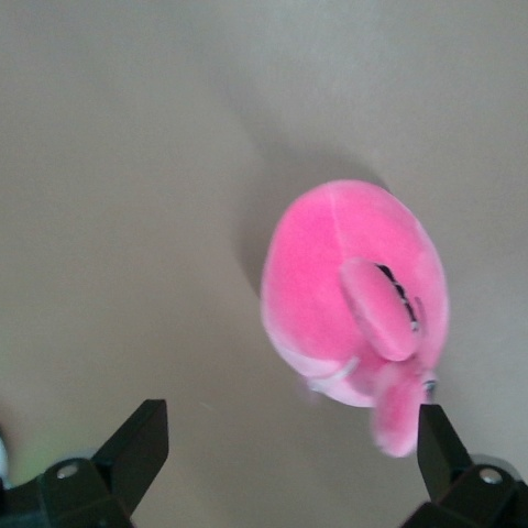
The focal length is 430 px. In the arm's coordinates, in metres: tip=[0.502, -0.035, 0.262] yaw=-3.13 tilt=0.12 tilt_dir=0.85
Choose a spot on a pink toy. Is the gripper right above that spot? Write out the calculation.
Pink toy: at (354, 301)
Where the gripper would land: (317, 333)
Offset right in the picture ≈ 0.024 m
Offset up in the picture ≈ 0.032 m
Picture right, in the arm's axes = (cos(yaw), sin(yaw)) = (cos(-3.13), sin(-3.13)) = (-1.000, -0.012)
Picture up, in the arm's axes = (-sin(yaw), cos(yaw)) = (0.012, -1.000)
Move = offset right · picture right + offset up · picture up = 0.024 · (-1.000, -0.012) + 0.032 · (0.012, -1.000) = (-0.024, -0.032) m
Goal = tip + move = (0.502, -0.035) + (-0.024, -0.032) = (0.478, -0.067) m
Distance to move = √((-0.024)² + (-0.032)²) = 0.040 m
Lined up (within 0.02 m)? 0.040 ≥ 0.02, so no
